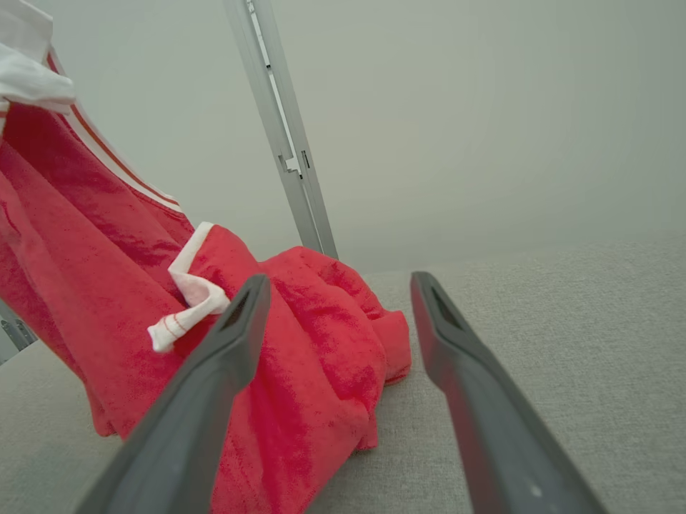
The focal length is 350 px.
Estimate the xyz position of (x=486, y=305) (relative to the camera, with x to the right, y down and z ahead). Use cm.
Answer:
(13.8, 4.7, 34.6)

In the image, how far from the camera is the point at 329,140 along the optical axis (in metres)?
0.681

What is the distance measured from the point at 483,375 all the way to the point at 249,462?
152 mm

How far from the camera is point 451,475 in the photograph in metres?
0.210

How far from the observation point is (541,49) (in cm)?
56.6

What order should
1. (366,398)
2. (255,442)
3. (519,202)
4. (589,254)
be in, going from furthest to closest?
(519,202) > (589,254) > (366,398) > (255,442)

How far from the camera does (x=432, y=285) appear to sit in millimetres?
102

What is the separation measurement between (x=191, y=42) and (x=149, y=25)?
8.9cm

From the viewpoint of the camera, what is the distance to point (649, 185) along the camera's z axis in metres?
0.630

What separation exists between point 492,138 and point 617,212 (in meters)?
0.272

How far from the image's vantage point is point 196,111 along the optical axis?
69.4 cm

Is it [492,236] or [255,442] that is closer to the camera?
[255,442]

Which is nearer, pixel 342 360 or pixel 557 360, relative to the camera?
pixel 342 360

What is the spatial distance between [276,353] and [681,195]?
0.789 m

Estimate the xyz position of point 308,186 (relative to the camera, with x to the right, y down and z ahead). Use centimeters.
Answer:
(-7.1, -14.7, 73.1)

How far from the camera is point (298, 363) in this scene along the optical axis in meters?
0.198

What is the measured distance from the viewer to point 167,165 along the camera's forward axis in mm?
754

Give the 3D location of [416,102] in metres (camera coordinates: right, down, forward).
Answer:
(0.130, -0.275, 0.628)

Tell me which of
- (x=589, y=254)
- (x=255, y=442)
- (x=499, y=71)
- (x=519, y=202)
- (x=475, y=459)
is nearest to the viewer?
(x=475, y=459)

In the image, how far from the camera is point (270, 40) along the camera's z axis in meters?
0.619

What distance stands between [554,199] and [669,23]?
0.999 ft

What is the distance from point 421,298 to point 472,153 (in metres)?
0.627

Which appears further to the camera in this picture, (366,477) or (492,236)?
(492,236)
